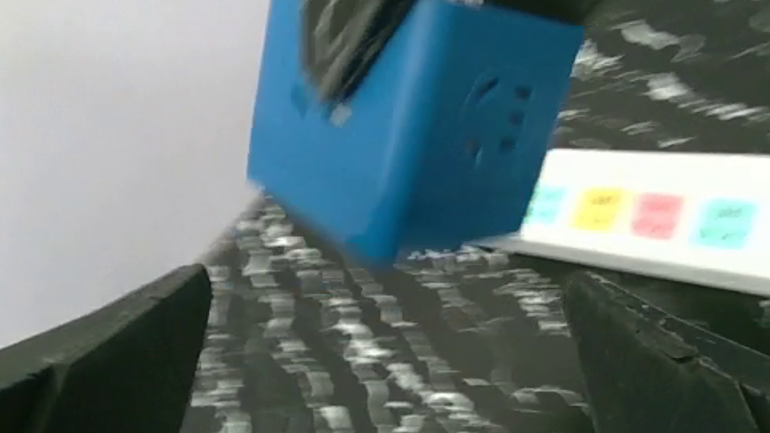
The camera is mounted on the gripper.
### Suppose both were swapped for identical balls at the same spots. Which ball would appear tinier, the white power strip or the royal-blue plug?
the white power strip

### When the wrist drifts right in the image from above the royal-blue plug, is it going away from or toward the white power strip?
toward

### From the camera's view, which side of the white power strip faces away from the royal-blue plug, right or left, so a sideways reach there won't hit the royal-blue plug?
right

